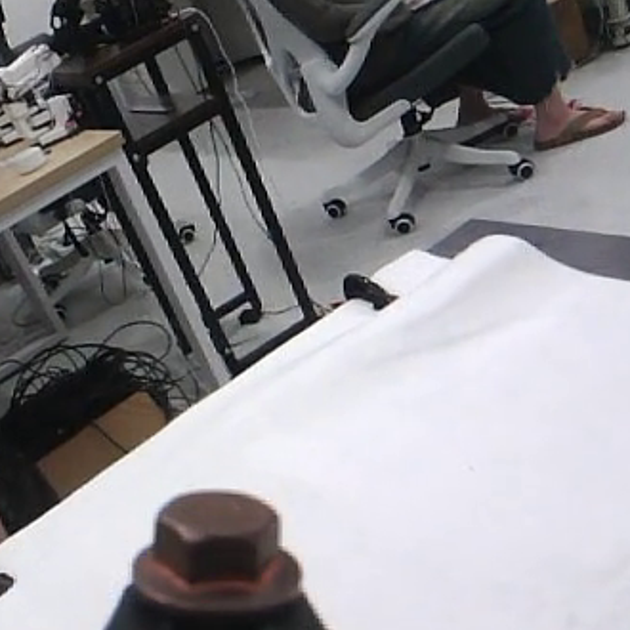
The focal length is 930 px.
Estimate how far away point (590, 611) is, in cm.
47.2
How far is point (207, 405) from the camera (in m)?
0.80
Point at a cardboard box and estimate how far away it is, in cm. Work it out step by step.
Pixel: (136, 417)
Opposite edges: (48, 482), (157, 405)
Apparent span = √((157 - 48)² + (482 - 405)²) = 133 px
Physical span ≈ 29.5 cm
Depth = focal length × physical span / apparent span = 930 × 29.5 / 133 = 206.3 cm
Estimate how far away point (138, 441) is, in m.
2.10
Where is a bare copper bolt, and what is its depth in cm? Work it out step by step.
Pixel: (218, 558)
Opposite edges: (144, 552), (285, 552)
Apparent span = 285 - 144 = 141 px
Physical span ≈ 1.8 cm
Depth = focal length × physical span / apparent span = 930 × 1.8 / 141 = 11.9 cm
